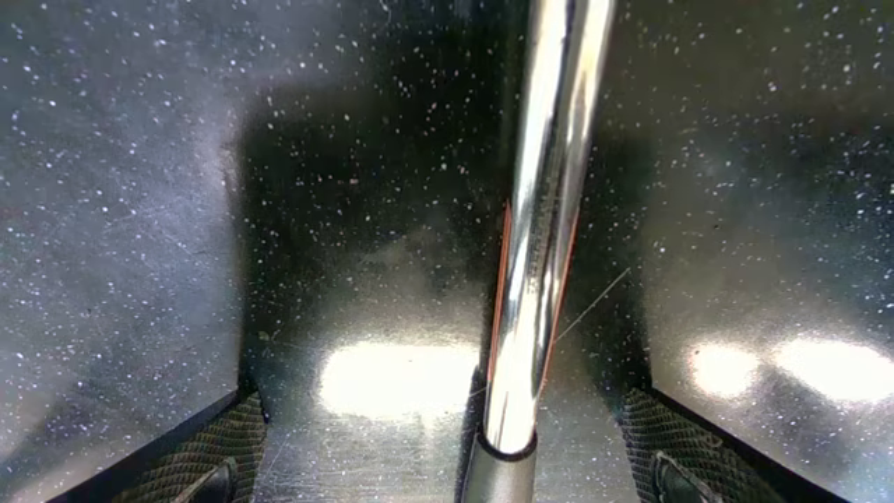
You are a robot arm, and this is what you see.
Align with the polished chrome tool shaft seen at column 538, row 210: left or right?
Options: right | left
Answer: right
